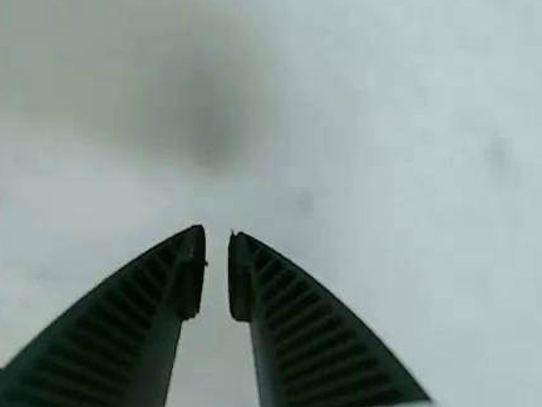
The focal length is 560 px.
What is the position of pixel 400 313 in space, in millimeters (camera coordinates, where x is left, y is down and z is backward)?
(-37, 31, -165)

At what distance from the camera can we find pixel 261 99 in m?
0.132

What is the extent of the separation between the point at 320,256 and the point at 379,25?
0.216 ft

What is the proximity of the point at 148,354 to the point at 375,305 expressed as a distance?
3.32 inches

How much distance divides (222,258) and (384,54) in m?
0.074

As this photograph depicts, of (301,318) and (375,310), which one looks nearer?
(301,318)

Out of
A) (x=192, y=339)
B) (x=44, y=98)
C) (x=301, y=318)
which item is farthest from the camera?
(x=192, y=339)

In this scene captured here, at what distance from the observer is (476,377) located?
0.573 ft

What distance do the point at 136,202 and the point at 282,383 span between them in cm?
8.3

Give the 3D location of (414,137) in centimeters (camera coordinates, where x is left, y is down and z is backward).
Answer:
(-3.3, -1.5, -13.2)

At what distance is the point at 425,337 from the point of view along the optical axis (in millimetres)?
169

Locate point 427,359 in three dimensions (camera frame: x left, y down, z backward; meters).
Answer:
(-0.047, 0.047, -0.174)

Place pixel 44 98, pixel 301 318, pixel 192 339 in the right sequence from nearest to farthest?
pixel 301 318
pixel 44 98
pixel 192 339

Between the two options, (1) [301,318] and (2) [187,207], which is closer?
(1) [301,318]

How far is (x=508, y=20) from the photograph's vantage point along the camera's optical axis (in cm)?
11.3

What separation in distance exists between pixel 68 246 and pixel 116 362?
0.294 feet

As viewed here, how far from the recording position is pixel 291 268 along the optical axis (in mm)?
118

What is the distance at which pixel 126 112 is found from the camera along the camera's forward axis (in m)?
0.141

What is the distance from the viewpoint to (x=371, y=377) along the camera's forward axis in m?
0.090

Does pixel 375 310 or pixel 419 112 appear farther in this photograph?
pixel 375 310

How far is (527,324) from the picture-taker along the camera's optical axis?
0.159 meters

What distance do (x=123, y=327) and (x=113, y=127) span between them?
0.204 feet

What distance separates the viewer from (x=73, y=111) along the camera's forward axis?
143 millimetres
